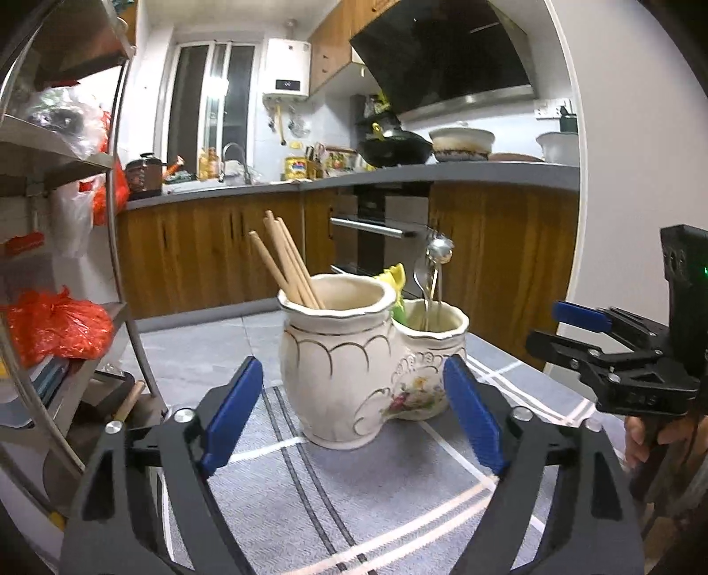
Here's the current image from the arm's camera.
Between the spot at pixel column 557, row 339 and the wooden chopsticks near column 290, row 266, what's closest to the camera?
spot at pixel column 557, row 339
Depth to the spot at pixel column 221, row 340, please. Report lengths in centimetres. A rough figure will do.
132
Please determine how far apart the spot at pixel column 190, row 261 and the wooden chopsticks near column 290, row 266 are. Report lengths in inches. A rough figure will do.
56
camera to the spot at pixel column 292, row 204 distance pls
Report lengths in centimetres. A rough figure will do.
153
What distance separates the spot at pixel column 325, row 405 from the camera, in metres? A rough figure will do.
0.17
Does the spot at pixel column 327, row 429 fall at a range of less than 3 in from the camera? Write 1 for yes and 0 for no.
0
